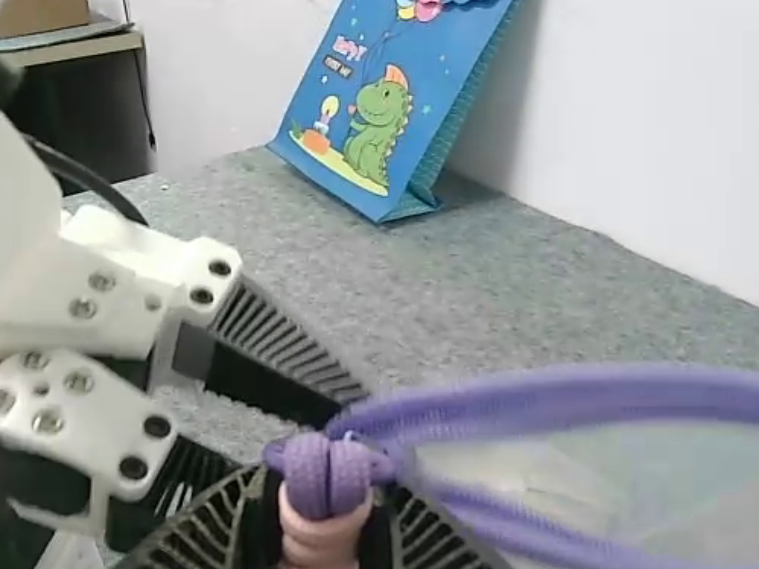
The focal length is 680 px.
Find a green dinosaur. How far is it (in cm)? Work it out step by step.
Position in the image: (381, 99)
Endpoints: (361, 174), (395, 65)
Apparent span = √((395 - 361)² + (174 - 65)²) = 114 px
Real span ≈ 10.3 cm
Depth = focal length · real span / apparent span = 680 · 10.3 / 114 = 61.4 cm
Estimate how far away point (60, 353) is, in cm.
14.3
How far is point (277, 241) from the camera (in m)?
0.600
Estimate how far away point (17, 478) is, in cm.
14.5
